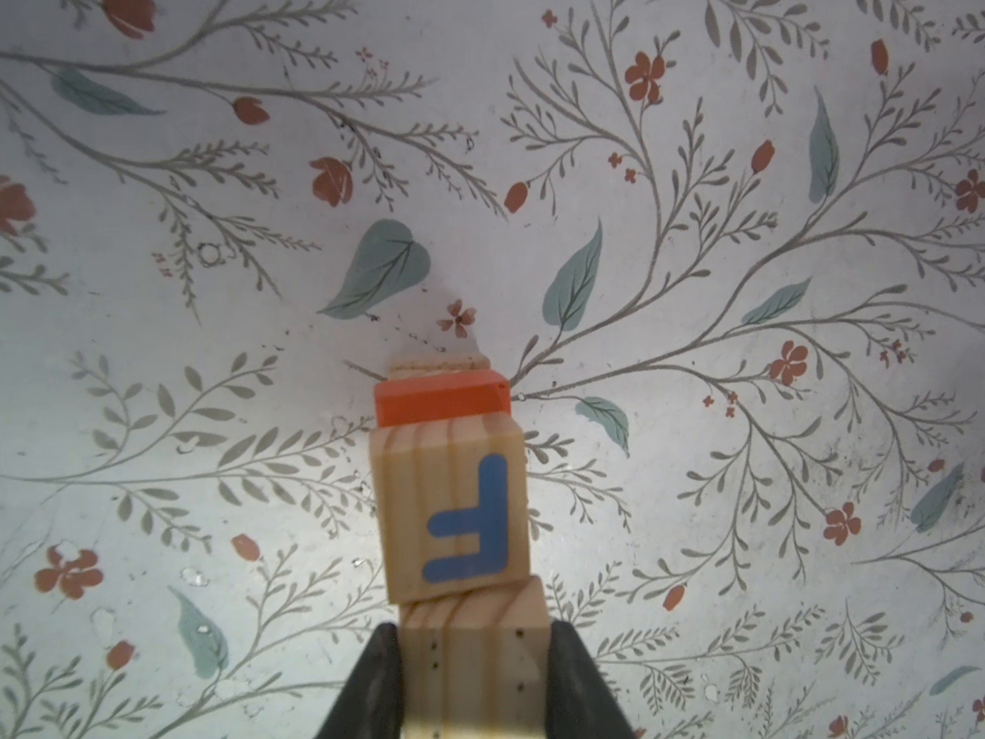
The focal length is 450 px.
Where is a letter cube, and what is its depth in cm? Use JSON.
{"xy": [451, 490], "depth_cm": 8.4}
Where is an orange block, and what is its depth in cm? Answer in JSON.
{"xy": [446, 396], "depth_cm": 9.6}
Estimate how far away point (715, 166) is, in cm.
14.4
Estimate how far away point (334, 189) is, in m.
0.123
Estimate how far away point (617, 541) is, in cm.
16.7
